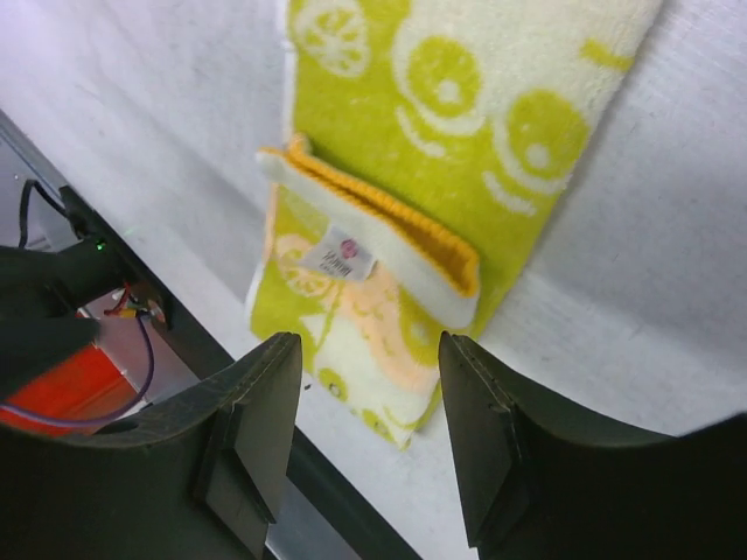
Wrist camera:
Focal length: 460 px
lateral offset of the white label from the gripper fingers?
left 1.1cm
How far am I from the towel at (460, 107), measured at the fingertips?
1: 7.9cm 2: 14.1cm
1
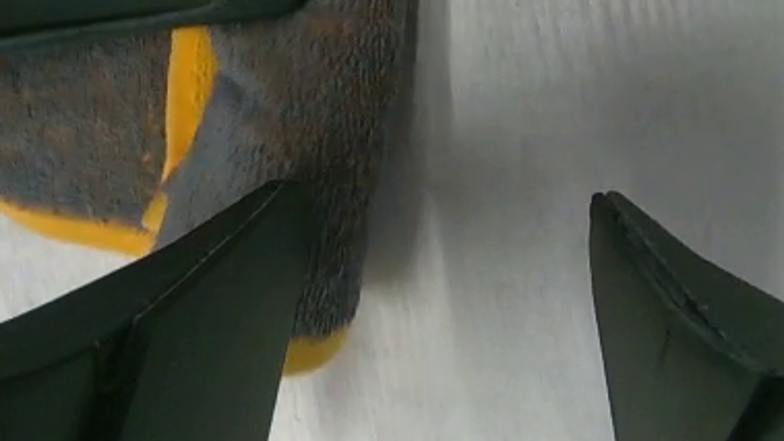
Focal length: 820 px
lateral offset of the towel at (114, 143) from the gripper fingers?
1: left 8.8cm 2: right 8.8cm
1
